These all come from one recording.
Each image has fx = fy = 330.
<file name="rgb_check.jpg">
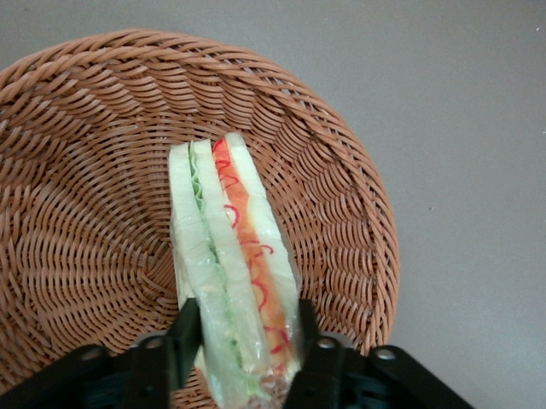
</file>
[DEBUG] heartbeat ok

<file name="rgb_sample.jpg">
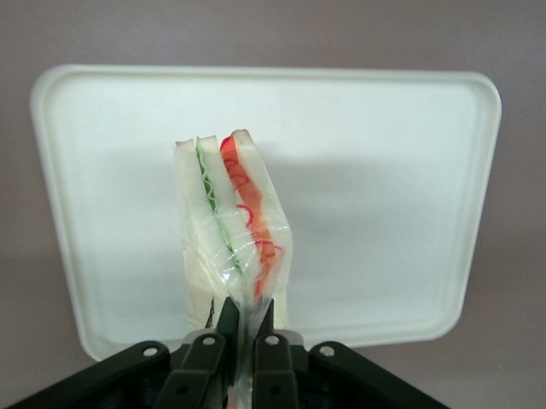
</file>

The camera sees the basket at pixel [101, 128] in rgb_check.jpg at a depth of twenty-two centimetres.
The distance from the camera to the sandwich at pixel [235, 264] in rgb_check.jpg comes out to sixteen centimetres.
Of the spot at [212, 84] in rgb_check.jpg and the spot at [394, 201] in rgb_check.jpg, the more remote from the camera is the spot at [394, 201] in rgb_check.jpg.
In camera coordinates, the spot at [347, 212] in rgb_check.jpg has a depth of twenty-two centimetres.
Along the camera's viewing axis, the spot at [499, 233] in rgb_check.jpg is twenty-eight centimetres out.
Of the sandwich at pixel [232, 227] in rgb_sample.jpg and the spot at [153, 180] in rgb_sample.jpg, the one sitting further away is the spot at [153, 180] in rgb_sample.jpg.
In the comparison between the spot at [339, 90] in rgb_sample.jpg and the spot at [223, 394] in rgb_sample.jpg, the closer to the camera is the spot at [223, 394] in rgb_sample.jpg.
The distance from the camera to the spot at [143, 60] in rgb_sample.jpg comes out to twenty-five centimetres.
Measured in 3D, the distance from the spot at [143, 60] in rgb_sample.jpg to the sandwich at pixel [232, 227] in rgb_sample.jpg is seventeen centimetres.
